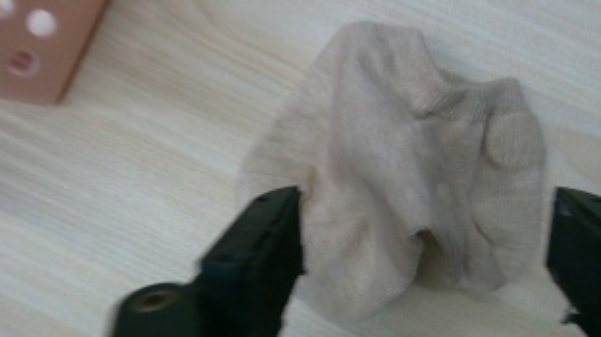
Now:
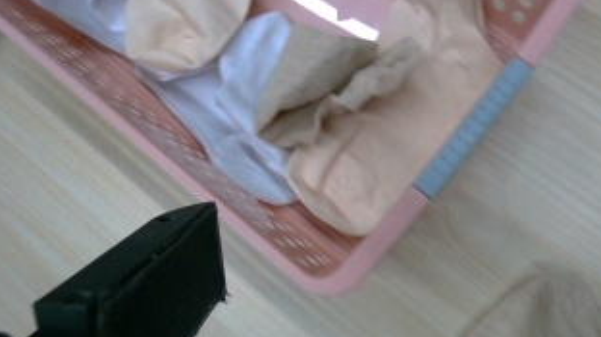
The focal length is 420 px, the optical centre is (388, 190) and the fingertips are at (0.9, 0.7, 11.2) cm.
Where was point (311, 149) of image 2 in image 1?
out of view
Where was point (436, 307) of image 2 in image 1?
[199, 131]
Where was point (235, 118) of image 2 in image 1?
out of view
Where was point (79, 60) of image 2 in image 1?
out of view
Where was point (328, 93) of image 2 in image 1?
out of view
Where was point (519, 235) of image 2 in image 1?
out of view
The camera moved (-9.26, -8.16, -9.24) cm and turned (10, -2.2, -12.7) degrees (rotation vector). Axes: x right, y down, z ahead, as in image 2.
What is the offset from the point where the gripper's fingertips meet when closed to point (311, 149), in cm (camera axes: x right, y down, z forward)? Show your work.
Match in image 1: out of view, so can't triangulate
Depth ≈ 26.8 cm
Right of the camera = (x - centre x) · depth / focal length = (311 - 388) · 26.8 / 420 = -4.9 cm
Down from the camera = (y - centre y) · depth / focal length = (149 - 190) · 26.8 / 420 = -2.6 cm
Offset = (right, down, depth) - fingertips = (-4.9, -2.6, 26.8) - (0.9, 0.7, 11.2) = (-5.8, -3.3, 15.6) cm
Between the fingers? no
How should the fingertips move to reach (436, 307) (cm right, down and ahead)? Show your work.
Match in image 1: (199, 131)
Lens distortion: small
Corrected for the turn = (199, 131) rotated by (-10, 2.2, 12.7) degrees = (230, 167)
Disparity in x = 230 - 436 = -206 px
Pixels from centre = 230 - 388 = -158 px
Depth = (focal length · move right - pixels from centre · move ahead) / disparity = (420 · (-9.26) - (-158) · (-9.24)) / (-206) = (-3889.2 - 1459.92) / (-206) = -5349.12 / (-206) = 26.0 cm
Right of the camera = (x - centre x) · depth / focal length = (436 - 388) · 26.0 / 420 = 3.0 cm
Down from the camera = (y - centre y) · depth / focal length = (307 - 190) · 26.0 / 420 = 7.2 cm
Offset = (right, down, depth) - fingertips = (3.0, 7.2, 26.0) - (0.9, 0.7, 11.2) = (2.1, 6.5, 14.8) cm
Between the fingers? no
